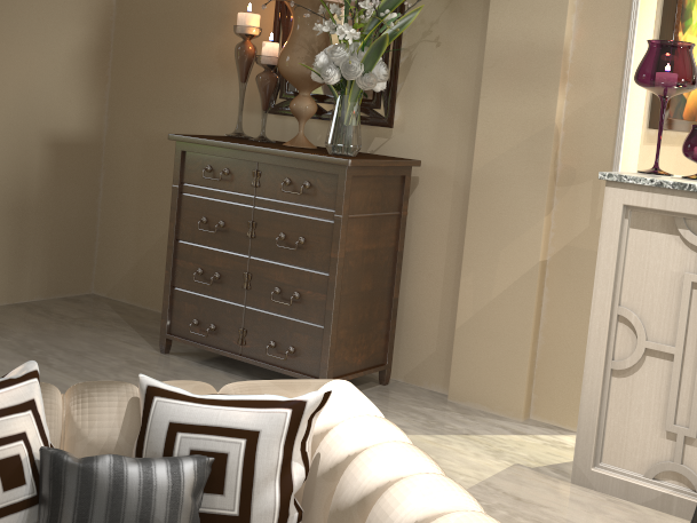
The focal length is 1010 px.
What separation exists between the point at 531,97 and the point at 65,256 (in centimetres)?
229

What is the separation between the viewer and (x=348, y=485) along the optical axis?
135 centimetres

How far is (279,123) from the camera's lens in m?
3.96

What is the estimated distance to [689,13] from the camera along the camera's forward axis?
11.0 ft

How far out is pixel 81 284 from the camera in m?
4.63

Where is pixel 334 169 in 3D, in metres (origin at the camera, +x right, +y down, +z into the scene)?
(-0.04, -0.30, 3.26)

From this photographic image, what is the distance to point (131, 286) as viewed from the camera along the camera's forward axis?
4.54m

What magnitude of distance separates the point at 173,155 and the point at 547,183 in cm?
177

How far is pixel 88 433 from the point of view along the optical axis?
1.46 meters

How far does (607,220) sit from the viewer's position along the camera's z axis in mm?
2733

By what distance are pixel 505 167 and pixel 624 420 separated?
950mm

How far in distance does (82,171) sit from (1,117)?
19.1 inches

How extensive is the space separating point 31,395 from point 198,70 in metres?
3.01

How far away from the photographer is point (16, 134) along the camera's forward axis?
4.20 metres

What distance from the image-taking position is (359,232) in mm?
3367

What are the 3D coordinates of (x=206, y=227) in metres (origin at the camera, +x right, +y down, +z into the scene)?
(-0.50, -0.12, 3.63)

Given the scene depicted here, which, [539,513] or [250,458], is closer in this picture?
[250,458]

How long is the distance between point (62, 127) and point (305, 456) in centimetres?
327

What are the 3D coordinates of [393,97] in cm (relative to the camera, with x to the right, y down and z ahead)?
(16, -59, 360)

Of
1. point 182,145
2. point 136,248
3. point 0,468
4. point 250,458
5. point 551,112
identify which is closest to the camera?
point 0,468

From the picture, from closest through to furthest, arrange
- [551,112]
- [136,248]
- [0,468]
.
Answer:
[0,468] → [551,112] → [136,248]

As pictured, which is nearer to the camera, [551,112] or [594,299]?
[594,299]

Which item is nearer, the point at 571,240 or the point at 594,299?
the point at 594,299
